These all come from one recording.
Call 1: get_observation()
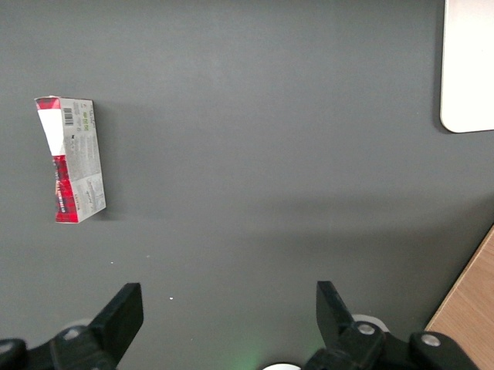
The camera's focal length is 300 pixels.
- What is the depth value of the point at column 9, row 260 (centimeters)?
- 65.6 centimeters
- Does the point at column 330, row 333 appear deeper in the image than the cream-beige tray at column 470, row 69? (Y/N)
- N
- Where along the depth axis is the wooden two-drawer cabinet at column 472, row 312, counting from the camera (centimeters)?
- 52.4 centimeters
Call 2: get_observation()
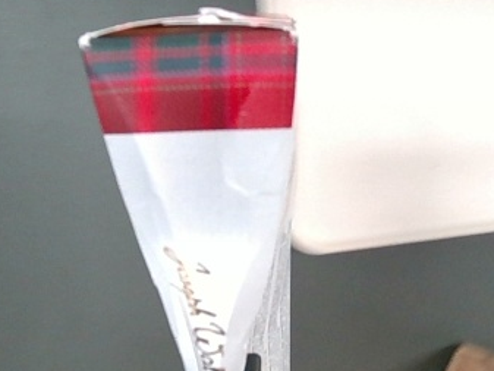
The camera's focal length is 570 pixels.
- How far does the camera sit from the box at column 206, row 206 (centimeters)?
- 13.3 centimeters
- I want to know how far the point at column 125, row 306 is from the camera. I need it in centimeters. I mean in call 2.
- 48.6 centimeters
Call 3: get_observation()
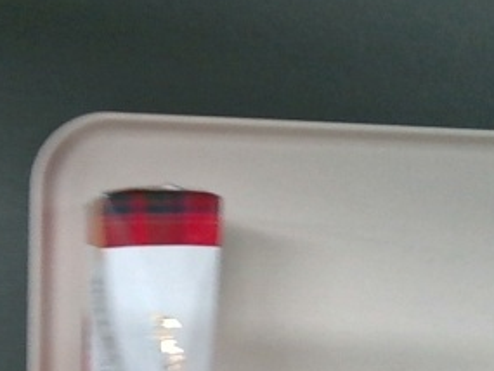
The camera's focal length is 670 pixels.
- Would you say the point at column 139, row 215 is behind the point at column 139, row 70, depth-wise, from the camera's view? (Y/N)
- N
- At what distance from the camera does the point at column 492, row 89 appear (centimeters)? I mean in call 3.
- 36.6 centimeters
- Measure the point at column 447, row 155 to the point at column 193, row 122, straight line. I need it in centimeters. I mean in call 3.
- 12.9 centimeters
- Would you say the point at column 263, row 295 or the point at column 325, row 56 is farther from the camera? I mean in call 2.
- The point at column 325, row 56
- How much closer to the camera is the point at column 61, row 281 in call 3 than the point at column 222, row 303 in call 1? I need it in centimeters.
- 34.8 centimeters
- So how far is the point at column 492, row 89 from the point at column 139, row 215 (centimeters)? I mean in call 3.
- 21.6 centimeters
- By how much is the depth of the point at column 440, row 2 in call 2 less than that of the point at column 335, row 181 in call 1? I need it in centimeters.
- 12.7 centimeters
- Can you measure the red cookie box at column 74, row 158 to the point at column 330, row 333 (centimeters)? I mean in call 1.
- 53.0 centimeters
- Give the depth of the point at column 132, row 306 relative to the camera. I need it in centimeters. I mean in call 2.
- 48.6 centimeters
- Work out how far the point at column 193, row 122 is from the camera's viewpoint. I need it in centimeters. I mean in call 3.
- 32.6 centimeters
